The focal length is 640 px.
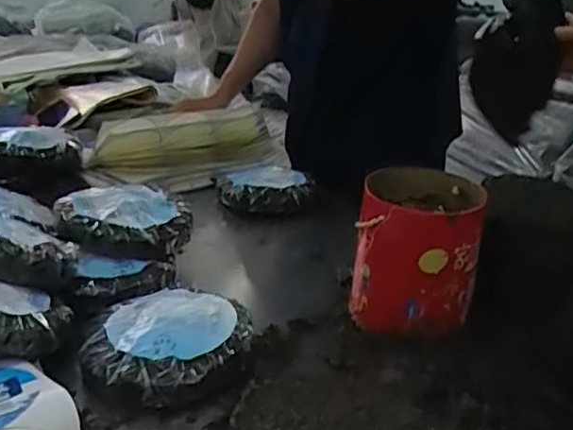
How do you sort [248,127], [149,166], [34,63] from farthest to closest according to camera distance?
[34,63] → [248,127] → [149,166]

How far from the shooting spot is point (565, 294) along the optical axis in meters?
0.783

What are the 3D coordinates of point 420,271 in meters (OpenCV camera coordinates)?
(0.165, 0.070, 0.797)

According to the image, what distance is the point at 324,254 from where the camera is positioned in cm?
113.3

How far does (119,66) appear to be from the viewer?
5.913 ft

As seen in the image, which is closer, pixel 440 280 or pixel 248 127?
pixel 440 280

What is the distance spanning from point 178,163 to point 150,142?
74 mm

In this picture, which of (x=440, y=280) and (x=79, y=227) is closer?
(x=440, y=280)

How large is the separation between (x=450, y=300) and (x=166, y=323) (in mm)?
348

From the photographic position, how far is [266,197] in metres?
1.185

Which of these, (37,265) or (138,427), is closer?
(138,427)

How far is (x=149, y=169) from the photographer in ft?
4.234

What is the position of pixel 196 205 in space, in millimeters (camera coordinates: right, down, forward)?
(-180, -19, 1284)

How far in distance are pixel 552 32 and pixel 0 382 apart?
769 mm

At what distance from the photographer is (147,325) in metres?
0.744

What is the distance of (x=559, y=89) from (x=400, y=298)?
1.993 m

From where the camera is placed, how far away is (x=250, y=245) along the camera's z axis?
3.795 ft

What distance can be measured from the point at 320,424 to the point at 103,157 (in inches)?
32.68

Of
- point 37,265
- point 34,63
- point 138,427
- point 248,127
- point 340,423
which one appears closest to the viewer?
point 340,423

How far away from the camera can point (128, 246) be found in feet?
2.843

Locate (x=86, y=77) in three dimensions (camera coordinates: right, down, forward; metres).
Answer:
(-0.524, -0.359, 1.664)

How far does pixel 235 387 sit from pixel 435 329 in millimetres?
261

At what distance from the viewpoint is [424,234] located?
2.529 ft
